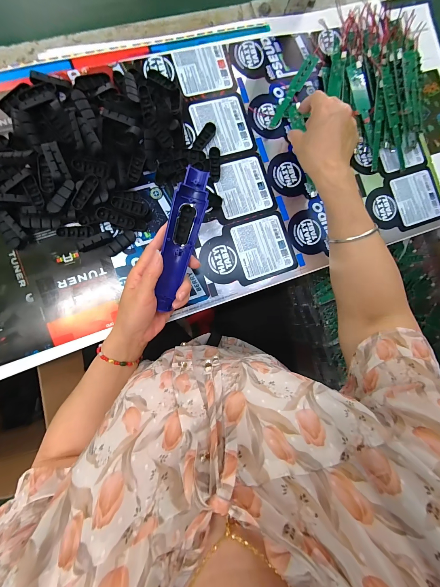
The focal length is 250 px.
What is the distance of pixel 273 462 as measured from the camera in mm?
184

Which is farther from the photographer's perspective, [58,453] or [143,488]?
[58,453]

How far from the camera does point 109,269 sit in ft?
1.14

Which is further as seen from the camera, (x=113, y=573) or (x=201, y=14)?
(x=201, y=14)

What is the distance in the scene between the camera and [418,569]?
142mm

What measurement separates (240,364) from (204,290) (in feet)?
0.43

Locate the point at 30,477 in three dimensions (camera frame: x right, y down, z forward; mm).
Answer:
(-200, 195, 260)

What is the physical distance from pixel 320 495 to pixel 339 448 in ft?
0.13

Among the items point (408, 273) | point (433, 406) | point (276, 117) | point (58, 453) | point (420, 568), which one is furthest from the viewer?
point (408, 273)

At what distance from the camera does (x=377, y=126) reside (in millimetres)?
398

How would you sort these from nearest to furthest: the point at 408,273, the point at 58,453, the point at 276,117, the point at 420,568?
the point at 420,568 < the point at 58,453 < the point at 276,117 < the point at 408,273

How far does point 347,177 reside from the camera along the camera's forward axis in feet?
1.00

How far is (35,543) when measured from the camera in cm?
17.4

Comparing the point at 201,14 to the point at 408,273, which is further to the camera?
the point at 408,273

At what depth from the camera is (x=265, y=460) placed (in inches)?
7.36

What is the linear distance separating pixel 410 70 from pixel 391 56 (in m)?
0.05

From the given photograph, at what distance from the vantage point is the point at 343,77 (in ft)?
1.29

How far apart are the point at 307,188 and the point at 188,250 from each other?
23.0cm

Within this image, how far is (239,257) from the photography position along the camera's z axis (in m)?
0.37

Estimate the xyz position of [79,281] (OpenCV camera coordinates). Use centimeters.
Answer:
(-19.5, -1.6, 34.2)

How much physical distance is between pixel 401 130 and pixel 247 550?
0.58 metres

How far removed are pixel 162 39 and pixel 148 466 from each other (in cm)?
53.9

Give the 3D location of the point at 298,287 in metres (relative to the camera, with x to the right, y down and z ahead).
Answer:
(0.191, -0.015, 0.602)
